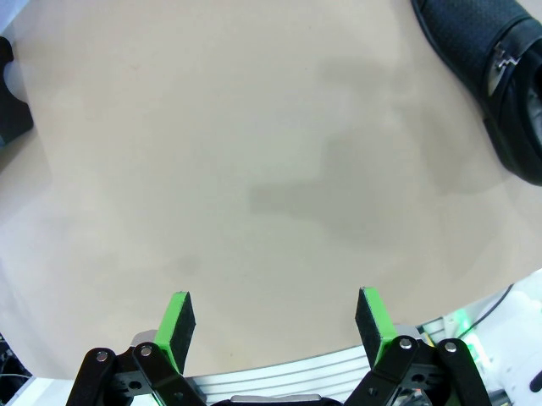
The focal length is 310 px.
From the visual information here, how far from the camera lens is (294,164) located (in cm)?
28.4

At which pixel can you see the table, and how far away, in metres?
[255, 169], 0.290 metres

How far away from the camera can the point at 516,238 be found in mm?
270

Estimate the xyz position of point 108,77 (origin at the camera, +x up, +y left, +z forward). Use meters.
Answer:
(0.143, 0.177, 0.281)

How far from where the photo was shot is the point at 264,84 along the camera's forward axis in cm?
26.6

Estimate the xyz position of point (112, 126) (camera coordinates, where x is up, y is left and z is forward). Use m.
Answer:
(0.090, 0.174, 0.296)

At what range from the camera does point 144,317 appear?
1.202 ft

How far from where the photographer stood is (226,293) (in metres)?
0.34

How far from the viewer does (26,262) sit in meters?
0.38

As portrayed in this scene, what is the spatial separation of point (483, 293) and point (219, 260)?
1.018 feet

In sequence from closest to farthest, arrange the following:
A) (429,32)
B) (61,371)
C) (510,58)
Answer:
(510,58) → (429,32) → (61,371)

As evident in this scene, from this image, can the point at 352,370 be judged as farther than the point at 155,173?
Yes

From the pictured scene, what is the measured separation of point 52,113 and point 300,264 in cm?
35.1

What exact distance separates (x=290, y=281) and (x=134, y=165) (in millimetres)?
209

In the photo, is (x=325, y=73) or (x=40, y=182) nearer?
(x=325, y=73)

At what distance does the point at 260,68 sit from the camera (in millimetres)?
262

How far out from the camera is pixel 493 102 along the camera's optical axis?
0.19 meters

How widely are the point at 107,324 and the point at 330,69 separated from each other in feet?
1.43
